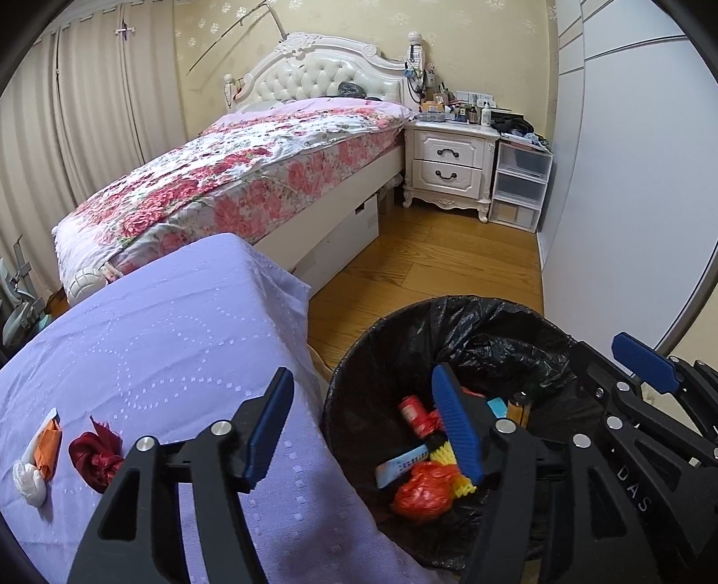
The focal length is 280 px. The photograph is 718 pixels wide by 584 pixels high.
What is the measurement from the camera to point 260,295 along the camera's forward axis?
227 mm

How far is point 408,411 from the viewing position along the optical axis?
0.28 meters

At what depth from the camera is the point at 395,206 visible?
171.2 cm

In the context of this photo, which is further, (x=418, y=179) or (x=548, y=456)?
(x=418, y=179)

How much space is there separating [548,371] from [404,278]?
0.97 m

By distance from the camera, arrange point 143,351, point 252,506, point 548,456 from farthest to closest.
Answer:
point 143,351 → point 252,506 → point 548,456

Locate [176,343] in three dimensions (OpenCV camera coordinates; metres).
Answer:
(-0.142, 0.038, 0.181)

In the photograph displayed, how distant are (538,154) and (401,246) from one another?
0.96 meters

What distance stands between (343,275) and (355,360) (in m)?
1.00

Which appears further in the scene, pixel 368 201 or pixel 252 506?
pixel 368 201

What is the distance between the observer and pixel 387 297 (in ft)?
3.67

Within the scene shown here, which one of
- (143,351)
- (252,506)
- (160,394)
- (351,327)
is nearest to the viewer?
(252,506)

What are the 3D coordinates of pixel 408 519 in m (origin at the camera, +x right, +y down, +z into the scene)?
(0.044, 0.204, 0.187)

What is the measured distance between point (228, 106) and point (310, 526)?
307.9 centimetres

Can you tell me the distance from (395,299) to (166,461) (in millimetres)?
1071

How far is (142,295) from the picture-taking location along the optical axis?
0.23 m

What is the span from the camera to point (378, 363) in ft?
0.91

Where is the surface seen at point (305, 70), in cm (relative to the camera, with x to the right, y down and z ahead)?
(-41.8, -171.8, 163.6)

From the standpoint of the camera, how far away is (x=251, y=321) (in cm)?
19.3

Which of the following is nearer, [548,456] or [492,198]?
[548,456]

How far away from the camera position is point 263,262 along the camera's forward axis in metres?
0.33

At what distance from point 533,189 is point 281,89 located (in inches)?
79.91

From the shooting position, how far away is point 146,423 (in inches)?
5.10
